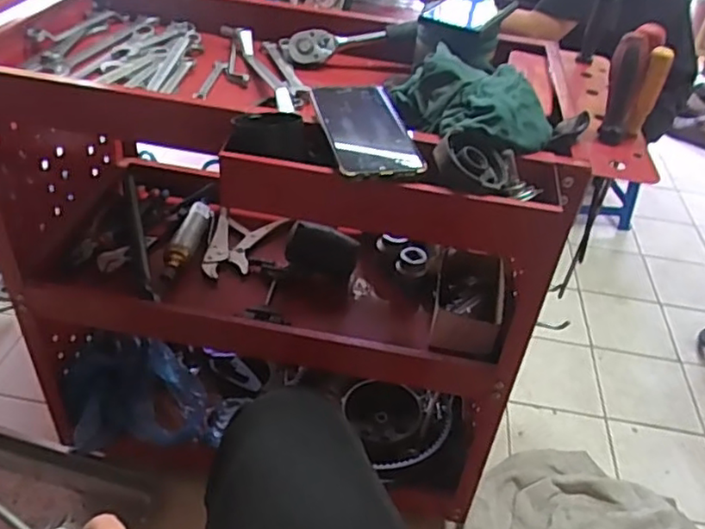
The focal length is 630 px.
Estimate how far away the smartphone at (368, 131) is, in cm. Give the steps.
Edge pixels: (310, 90), (426, 170)
Actual span parallel to the image plane ≈ 13.1 cm
Span in pixels = √((426 − 310)² + (170 − 90)²) = 141 px
Distance = focal length × actual span / span in pixels = 630 × 13.1 / 141 = 58.5 cm
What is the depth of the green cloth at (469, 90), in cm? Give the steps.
Edge pixels: (387, 88), (553, 130)
Actual span parallel to the image plane ≈ 16.8 cm
Span in pixels = √((553 − 387)² + (130 − 88)²) = 171 px
Distance = focal length × actual span / span in pixels = 630 × 16.8 / 171 = 61.9 cm
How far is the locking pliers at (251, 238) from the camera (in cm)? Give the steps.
Edge pixels: (203, 273), (290, 220)
Actual span parallel to the image plane ≈ 15.8 cm
Span in pixels = √((290 − 203)² + (273 − 220)²) = 102 px
Distance = focal length × actual span / span in pixels = 630 × 15.8 / 102 = 97.6 cm
